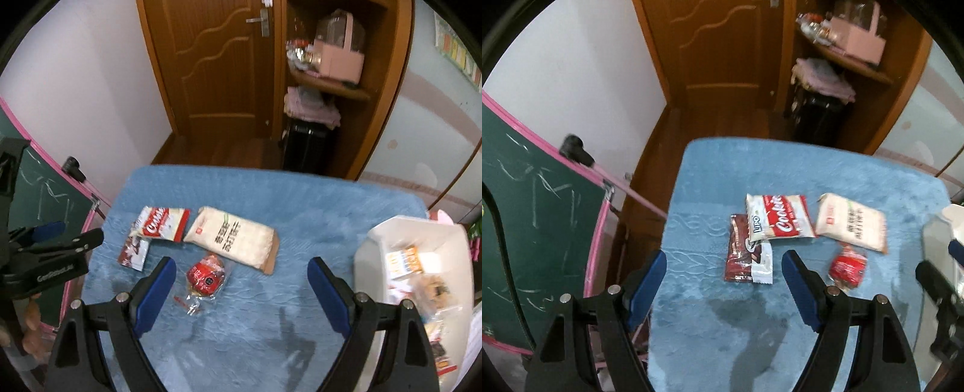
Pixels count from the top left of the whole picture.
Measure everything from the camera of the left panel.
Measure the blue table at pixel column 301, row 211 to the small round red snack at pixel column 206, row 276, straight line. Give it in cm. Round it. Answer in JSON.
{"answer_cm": 17}

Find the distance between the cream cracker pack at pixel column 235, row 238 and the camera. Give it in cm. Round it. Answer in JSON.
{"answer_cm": 24}

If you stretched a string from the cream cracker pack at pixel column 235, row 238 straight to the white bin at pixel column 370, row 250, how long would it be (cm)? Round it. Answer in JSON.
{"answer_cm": 18}

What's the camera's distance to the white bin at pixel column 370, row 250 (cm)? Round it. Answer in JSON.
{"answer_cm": 18}

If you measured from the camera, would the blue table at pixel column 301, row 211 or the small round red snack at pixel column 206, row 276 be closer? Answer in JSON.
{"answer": "small round red snack"}

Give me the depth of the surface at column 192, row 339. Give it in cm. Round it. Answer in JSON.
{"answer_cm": 19}

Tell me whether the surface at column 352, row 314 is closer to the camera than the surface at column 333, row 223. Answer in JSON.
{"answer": true}

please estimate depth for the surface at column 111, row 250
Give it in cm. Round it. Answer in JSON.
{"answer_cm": 25}

